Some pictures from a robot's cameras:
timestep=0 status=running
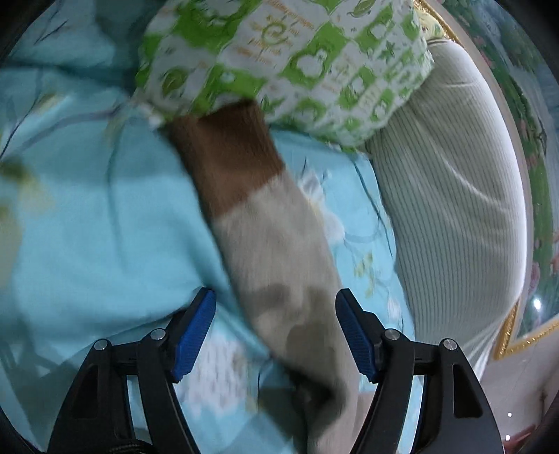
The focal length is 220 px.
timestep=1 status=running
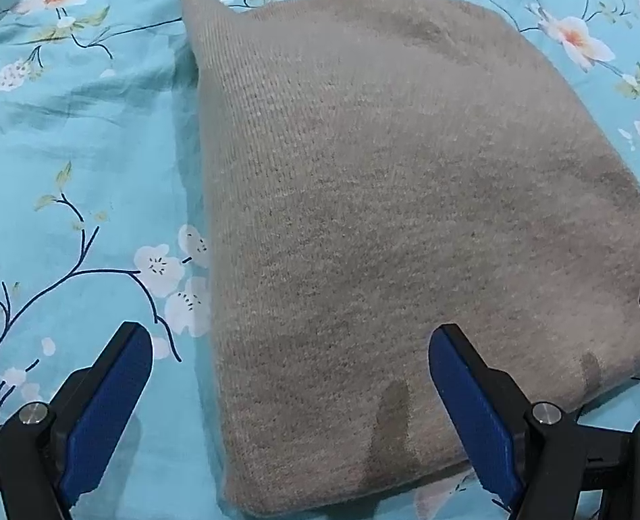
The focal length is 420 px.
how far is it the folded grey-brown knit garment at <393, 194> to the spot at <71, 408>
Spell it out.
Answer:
Thirteen centimetres.
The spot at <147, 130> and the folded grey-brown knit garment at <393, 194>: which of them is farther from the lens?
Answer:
The spot at <147, 130>.
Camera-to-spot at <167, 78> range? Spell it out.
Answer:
Twenty-four centimetres.
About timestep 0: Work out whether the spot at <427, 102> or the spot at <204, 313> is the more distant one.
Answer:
The spot at <427, 102>.
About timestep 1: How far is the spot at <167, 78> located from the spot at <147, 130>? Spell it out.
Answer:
Five centimetres.
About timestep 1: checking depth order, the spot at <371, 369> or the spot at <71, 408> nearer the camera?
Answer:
The spot at <71, 408>.
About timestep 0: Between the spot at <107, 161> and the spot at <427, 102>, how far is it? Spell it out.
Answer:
Forty-three centimetres.
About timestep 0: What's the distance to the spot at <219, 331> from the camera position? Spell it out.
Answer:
Ten centimetres.
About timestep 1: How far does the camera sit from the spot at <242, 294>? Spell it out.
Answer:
Fourteen centimetres.
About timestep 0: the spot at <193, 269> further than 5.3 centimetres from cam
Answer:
Yes.
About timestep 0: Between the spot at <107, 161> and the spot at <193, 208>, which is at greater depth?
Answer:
The spot at <193, 208>.
